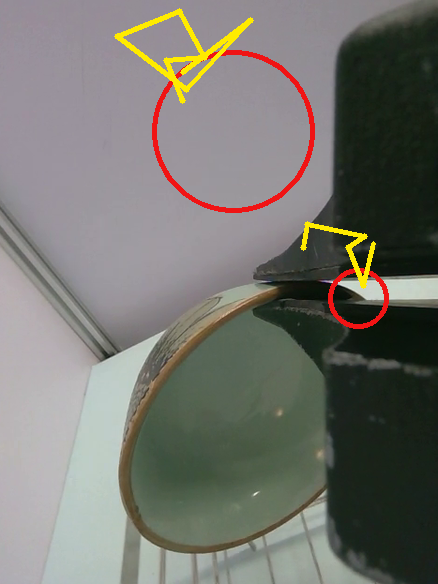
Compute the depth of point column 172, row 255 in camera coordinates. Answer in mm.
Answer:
598
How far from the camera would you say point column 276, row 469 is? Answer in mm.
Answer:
182
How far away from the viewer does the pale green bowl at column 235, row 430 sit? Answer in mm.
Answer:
183
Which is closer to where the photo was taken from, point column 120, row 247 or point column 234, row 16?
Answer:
point column 234, row 16
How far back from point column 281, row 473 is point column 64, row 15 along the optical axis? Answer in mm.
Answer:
255
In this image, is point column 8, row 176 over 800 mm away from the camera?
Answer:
No
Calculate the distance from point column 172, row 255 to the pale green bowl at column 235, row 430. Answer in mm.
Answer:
442
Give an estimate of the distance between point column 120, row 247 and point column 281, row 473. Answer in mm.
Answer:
468
